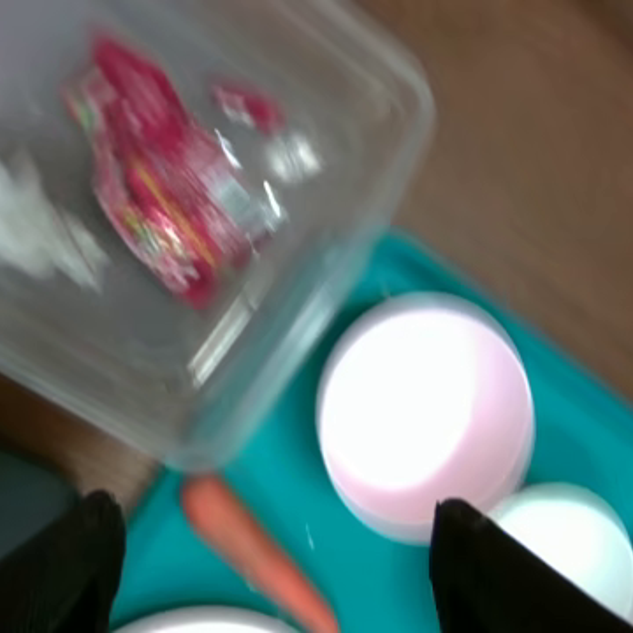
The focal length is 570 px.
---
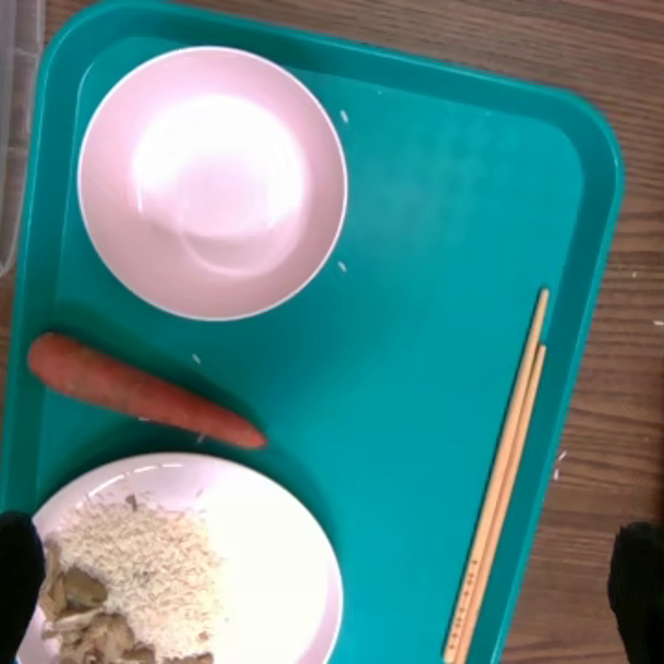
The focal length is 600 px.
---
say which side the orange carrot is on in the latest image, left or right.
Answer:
Left
